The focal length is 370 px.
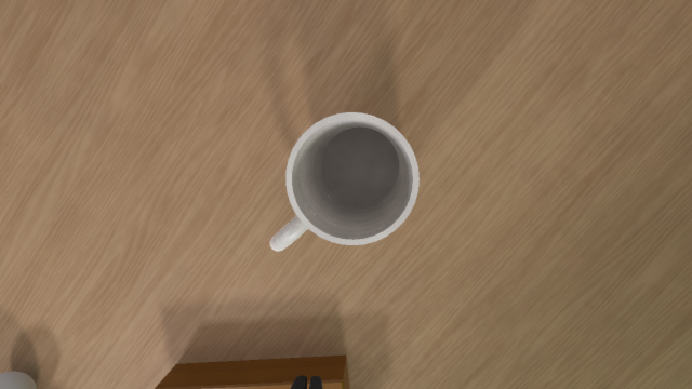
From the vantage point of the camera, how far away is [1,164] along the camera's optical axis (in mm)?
302

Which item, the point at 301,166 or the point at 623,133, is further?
the point at 623,133

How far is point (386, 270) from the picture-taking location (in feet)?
0.95

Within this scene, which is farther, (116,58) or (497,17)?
(116,58)

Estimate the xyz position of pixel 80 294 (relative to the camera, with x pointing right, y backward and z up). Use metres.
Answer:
(-0.227, -0.313, -0.086)

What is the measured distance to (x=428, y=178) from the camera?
27.7 centimetres

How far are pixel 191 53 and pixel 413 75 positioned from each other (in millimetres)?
167

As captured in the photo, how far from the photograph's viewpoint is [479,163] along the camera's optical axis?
0.893 ft

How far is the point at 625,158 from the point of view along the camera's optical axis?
0.865 feet

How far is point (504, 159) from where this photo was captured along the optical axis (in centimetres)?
27.0

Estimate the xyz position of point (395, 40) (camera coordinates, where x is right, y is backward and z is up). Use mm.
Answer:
(36, -264, 111)

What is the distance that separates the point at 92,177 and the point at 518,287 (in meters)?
0.35

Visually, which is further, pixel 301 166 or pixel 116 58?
pixel 116 58

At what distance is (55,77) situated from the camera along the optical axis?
28.8cm

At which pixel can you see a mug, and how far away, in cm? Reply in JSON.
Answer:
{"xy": [349, 180], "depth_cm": 27.7}

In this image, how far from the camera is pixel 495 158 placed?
0.27 meters

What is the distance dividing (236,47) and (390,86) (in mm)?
119

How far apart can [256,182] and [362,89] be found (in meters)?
0.11
